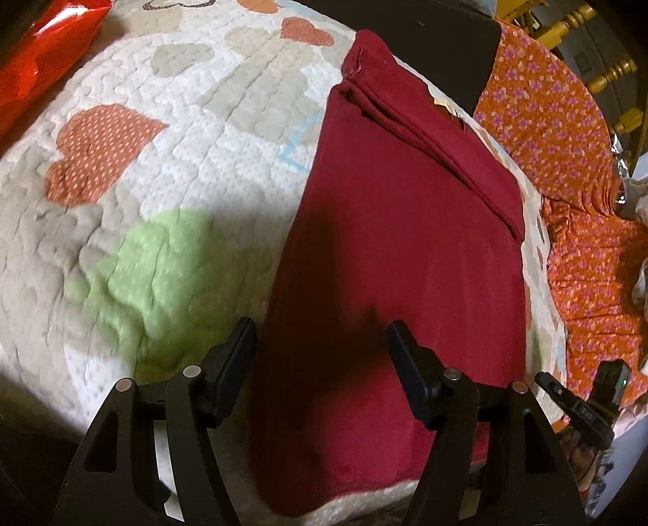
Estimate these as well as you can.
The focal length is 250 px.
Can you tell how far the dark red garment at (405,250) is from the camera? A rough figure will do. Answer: 8 inches
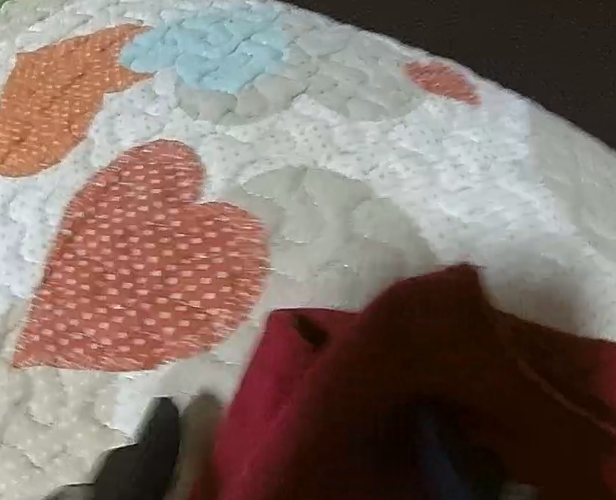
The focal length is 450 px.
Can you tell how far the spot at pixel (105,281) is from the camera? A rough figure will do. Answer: 5 inches
